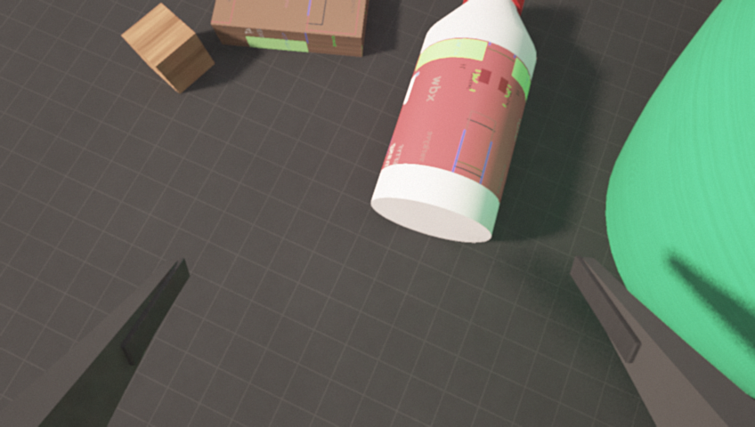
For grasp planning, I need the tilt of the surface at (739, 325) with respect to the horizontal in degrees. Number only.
80
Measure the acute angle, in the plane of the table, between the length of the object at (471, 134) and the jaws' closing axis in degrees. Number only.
72
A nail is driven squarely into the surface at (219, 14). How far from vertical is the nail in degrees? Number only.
0
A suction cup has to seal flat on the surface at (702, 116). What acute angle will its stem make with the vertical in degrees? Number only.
83
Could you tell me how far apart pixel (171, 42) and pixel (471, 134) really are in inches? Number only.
6
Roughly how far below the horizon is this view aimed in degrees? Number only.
77
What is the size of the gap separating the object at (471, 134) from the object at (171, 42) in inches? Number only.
4
